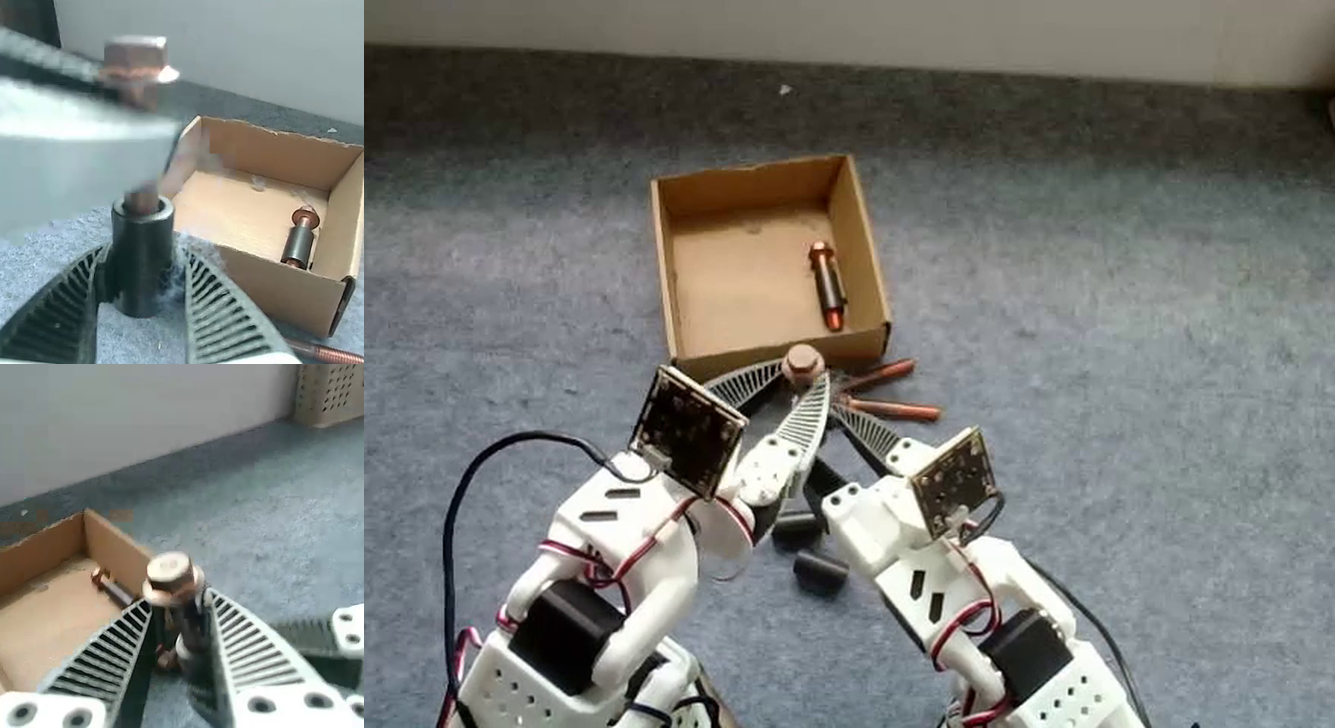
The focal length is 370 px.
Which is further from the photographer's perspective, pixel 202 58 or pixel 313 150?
pixel 202 58

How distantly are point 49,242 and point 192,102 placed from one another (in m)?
0.293

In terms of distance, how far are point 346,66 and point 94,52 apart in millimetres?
438

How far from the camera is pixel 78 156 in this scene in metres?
0.074

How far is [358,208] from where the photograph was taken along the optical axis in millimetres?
246

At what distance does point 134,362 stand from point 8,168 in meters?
0.188

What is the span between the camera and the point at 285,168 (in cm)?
34.7

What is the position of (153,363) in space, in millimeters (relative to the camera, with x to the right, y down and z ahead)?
(-16, 105, 217)

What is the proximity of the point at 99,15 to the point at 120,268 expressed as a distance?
61.3 cm

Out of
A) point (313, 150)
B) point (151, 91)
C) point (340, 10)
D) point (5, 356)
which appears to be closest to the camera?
point (5, 356)

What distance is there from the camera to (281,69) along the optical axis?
18.68 inches

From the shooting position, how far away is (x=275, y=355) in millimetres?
78

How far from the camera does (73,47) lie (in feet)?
2.319

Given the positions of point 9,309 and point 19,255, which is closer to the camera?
point 9,309

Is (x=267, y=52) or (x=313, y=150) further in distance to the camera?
(x=267, y=52)

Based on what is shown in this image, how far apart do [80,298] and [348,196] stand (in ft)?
0.785

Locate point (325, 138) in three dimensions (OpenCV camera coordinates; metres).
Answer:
(0.160, -0.049, 0.425)

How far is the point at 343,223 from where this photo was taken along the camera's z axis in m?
0.258

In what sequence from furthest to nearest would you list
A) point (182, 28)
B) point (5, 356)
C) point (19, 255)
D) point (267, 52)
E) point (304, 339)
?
point (182, 28) > point (267, 52) > point (19, 255) > point (304, 339) > point (5, 356)

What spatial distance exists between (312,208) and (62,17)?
1.972 feet

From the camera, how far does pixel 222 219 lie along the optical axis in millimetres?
314

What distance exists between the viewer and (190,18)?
1.705ft

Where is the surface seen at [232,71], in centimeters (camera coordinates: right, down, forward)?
(7.1, -15.3, 51.8)
